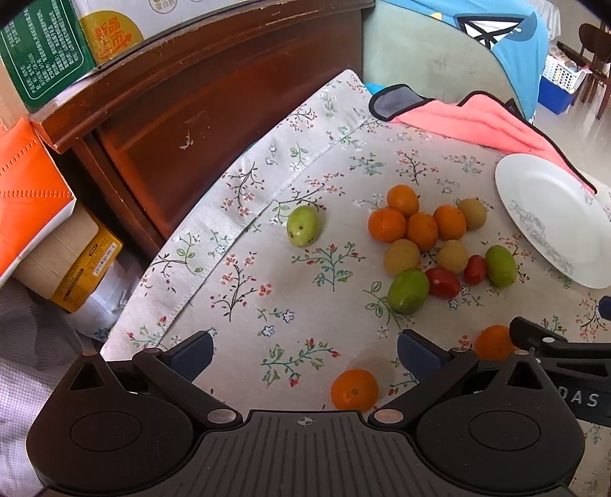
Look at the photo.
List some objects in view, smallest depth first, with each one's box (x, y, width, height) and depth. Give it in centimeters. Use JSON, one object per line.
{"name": "green jujube fruit", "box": [386, 269, 44, 46], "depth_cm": 18.8}
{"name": "green jujube fruit", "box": [485, 245, 32, 43], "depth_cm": 19.1}
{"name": "red cherry tomato", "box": [425, 268, 36, 31], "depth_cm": 19.6}
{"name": "red cherry tomato", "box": [463, 255, 24, 31], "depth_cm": 19.9}
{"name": "brown longan fruit", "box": [436, 240, 33, 34], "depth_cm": 20.2}
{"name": "orange tangerine", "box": [407, 212, 31, 40], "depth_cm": 21.2}
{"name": "orange tangerine", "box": [368, 207, 39, 37], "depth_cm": 21.7}
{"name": "brown longan fruit", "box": [457, 198, 30, 33], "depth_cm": 22.2}
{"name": "green jujube fruit", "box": [286, 205, 33, 42], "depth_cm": 22.8}
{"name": "orange tangerine", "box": [386, 184, 33, 35], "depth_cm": 23.1}
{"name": "yellow cardboard box", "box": [50, 215, 73, 98], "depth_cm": 29.9}
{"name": "pink towel", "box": [393, 93, 201, 100], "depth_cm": 29.9}

